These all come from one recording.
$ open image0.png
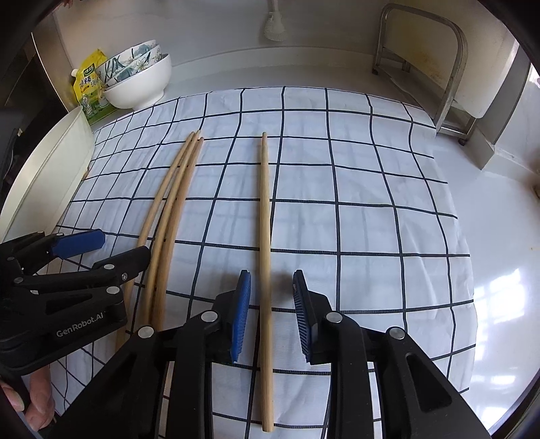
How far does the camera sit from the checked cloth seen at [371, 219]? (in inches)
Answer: 5.5
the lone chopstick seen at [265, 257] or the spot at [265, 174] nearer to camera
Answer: lone chopstick seen at [265, 257]
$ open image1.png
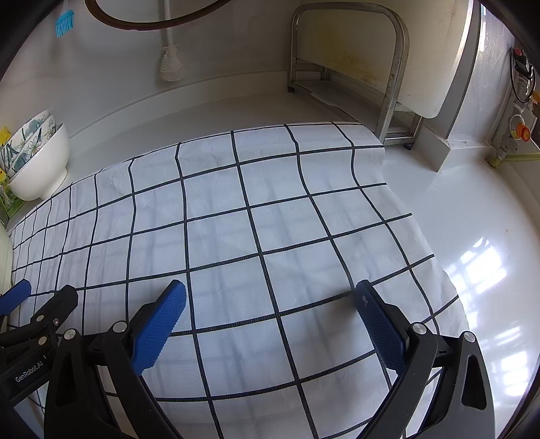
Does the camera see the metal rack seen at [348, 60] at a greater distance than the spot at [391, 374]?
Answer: Yes.
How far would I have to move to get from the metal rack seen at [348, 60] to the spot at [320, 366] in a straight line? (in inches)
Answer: 11.3
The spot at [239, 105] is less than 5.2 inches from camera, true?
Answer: No.
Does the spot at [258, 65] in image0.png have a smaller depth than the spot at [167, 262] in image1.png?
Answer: No.
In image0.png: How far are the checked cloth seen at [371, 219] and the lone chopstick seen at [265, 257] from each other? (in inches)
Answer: 3.2
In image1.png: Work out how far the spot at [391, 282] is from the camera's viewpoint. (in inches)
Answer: 4.4
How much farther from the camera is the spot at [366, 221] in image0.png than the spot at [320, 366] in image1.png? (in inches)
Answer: 2.1
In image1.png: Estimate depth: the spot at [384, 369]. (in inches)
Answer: 3.3
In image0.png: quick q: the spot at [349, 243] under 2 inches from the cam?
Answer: No.
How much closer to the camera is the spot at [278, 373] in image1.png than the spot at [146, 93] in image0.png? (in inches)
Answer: 5.9
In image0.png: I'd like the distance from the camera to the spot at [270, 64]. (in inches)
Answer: 11.8
